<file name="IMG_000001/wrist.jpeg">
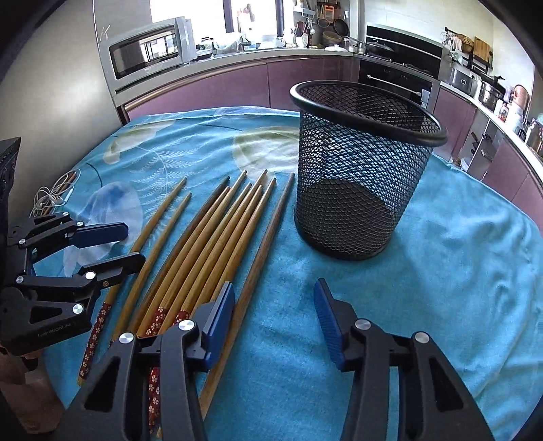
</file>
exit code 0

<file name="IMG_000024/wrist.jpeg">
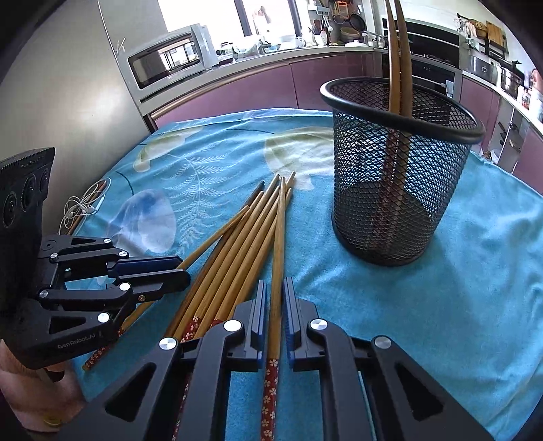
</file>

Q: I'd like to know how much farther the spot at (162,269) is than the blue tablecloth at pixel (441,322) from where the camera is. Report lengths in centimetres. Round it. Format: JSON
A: {"estimate_cm": 5}
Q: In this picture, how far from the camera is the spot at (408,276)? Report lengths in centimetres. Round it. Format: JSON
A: {"estimate_cm": 11}
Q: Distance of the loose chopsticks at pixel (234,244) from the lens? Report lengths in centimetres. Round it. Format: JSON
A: {"estimate_cm": 15}
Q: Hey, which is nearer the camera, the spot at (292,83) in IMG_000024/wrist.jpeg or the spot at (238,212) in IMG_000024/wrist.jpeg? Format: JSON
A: {"estimate": "spot at (238,212) in IMG_000024/wrist.jpeg"}
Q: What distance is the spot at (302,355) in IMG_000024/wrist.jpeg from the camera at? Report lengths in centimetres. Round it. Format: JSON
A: {"estimate_cm": 7}
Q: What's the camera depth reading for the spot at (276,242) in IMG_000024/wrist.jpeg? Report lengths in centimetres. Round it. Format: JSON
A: {"estimate_cm": 15}
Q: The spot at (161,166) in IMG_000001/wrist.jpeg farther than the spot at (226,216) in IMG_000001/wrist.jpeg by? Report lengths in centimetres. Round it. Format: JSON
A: {"estimate_cm": 6}
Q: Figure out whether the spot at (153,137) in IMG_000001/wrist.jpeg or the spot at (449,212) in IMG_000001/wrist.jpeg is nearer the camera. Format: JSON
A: {"estimate": "spot at (449,212) in IMG_000001/wrist.jpeg"}
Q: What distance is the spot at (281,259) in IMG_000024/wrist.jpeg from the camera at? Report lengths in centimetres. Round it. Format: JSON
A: {"estimate_cm": 14}
